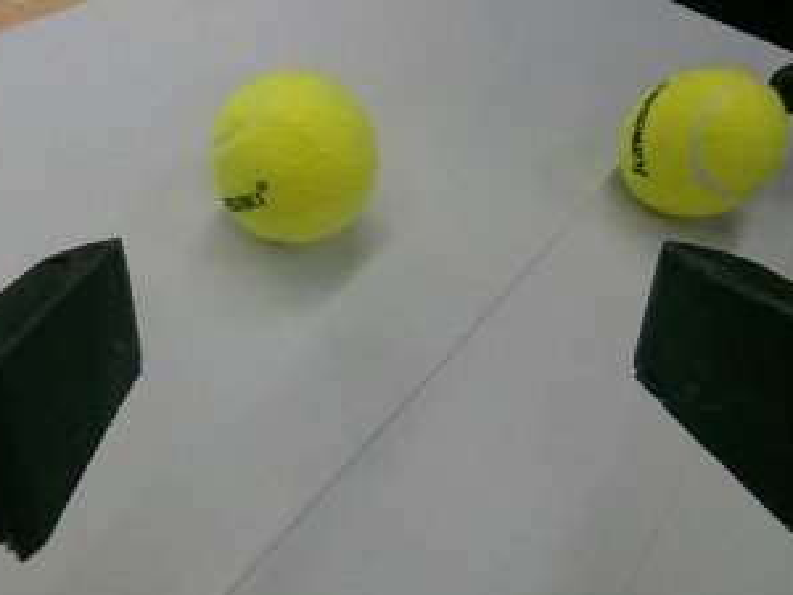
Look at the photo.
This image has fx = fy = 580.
the tennis ball near [294, 162] span across - 2.4 inches.
the tennis ball near [294, 162] depth value - 7.8 inches.
